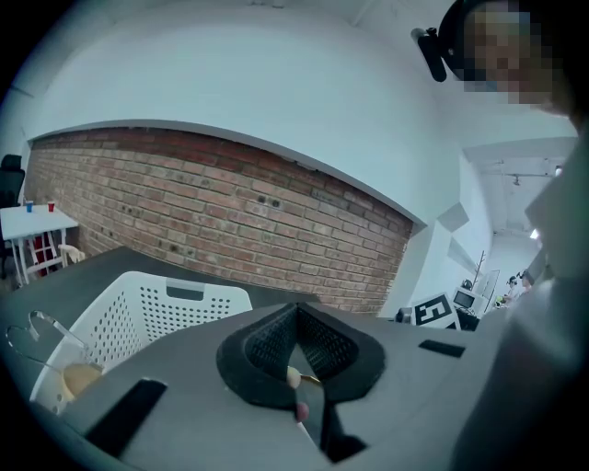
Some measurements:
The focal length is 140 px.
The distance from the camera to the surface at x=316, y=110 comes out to 51.2 centimetres.
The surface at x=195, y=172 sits 55.8 centimetres from the camera.
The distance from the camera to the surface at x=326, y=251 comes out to 78.6 centimetres.
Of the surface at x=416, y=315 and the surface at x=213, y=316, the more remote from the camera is the surface at x=213, y=316.
